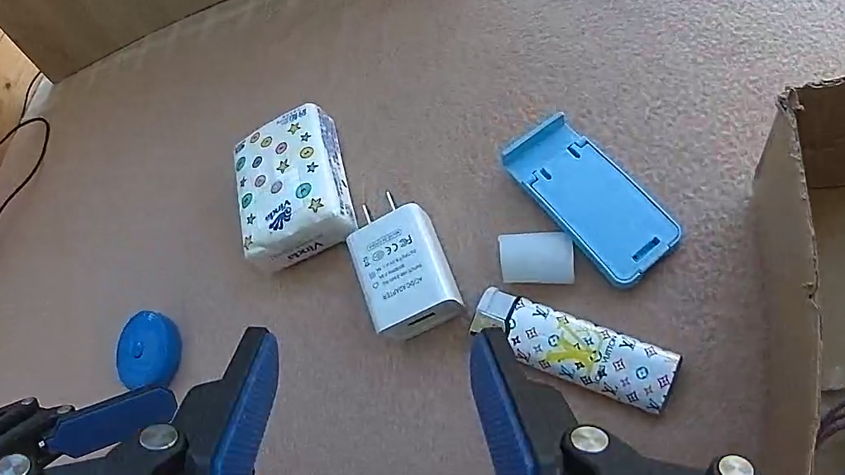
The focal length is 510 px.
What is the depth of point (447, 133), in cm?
24.4
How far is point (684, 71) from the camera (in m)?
0.20
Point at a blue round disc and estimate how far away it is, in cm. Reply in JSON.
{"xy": [149, 349], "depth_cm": 26.4}
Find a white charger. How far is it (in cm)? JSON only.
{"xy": [403, 268], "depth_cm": 20.0}
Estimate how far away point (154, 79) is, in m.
0.42
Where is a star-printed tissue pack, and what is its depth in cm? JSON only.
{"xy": [292, 186], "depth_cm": 23.8}
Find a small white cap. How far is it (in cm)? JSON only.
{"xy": [536, 258], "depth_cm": 18.8}
